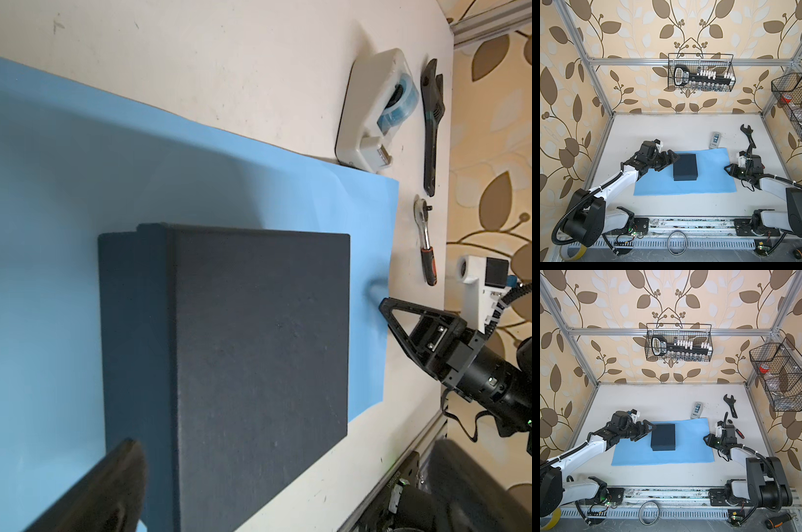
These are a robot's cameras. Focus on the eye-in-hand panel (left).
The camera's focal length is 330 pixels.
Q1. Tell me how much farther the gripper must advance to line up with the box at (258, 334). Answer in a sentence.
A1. Looking down the gripper's axis, the fingertips are behind the box at (258, 334) by 66 millimeters.

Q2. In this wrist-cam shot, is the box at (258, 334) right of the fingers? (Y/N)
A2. N.

